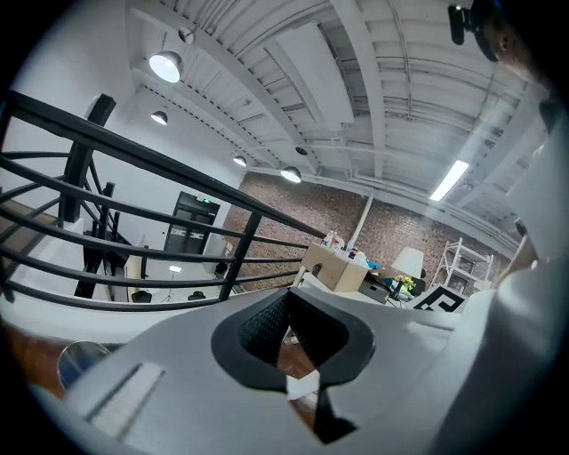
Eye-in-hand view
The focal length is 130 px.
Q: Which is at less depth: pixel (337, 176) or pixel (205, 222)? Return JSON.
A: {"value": "pixel (337, 176)"}
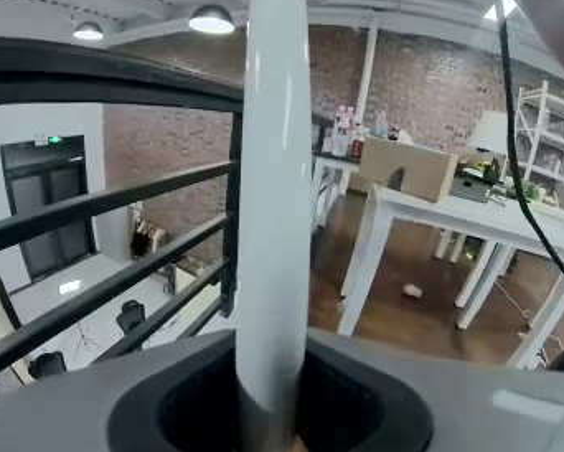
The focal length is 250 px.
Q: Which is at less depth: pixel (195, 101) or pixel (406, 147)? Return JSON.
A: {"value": "pixel (195, 101)"}
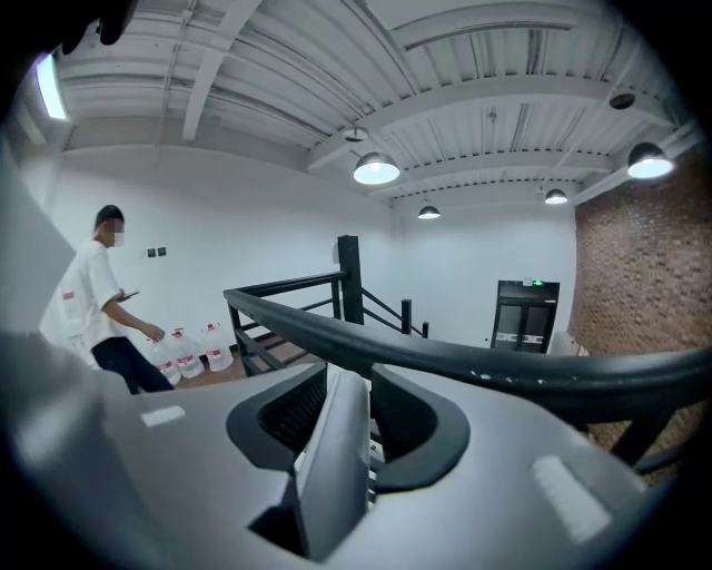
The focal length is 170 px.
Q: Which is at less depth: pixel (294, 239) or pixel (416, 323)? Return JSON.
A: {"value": "pixel (294, 239)"}
